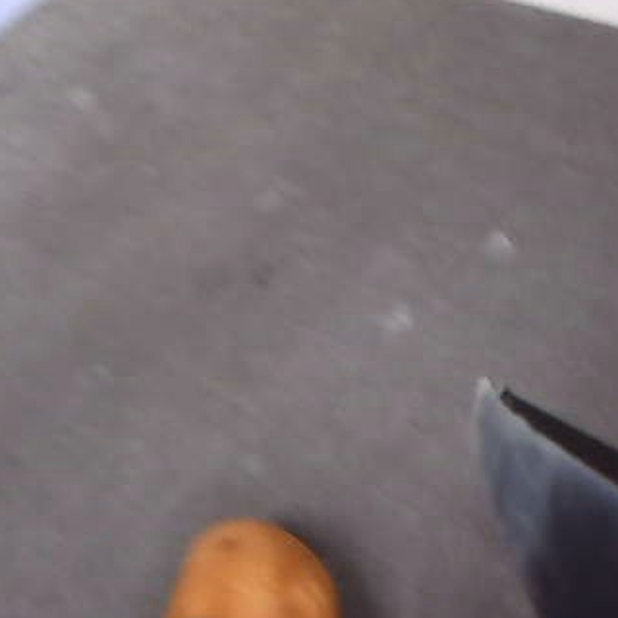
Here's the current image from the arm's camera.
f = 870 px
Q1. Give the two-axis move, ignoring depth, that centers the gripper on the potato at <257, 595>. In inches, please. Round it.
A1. 1 to the right, 6 down

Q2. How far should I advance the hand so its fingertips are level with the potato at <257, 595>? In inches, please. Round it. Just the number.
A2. 5

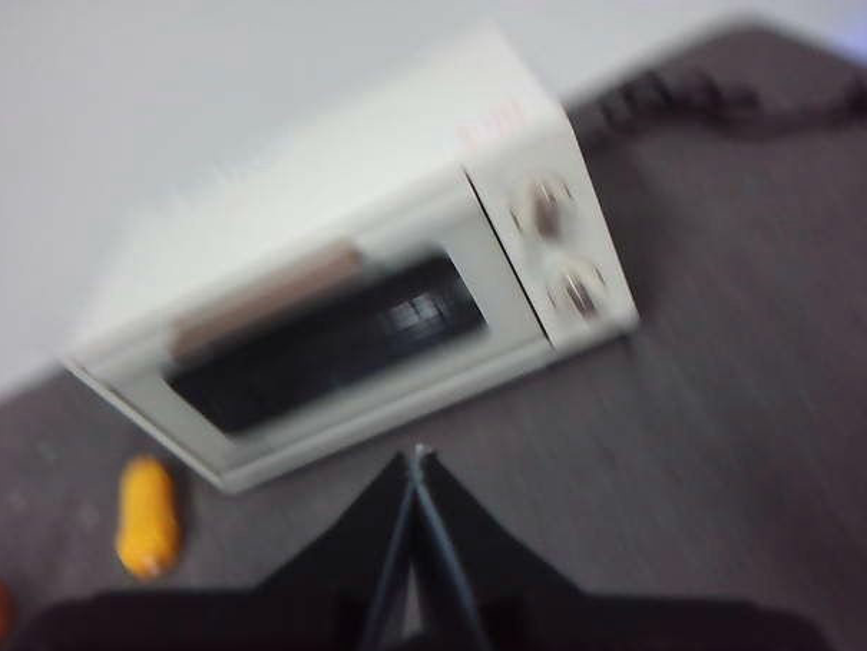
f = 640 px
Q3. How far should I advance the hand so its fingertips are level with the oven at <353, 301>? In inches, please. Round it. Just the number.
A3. 12

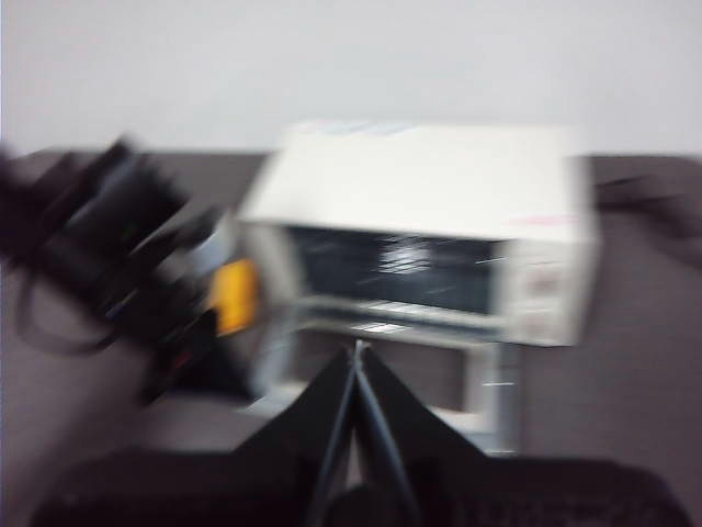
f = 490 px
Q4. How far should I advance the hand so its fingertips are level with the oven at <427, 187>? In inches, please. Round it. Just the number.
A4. 17

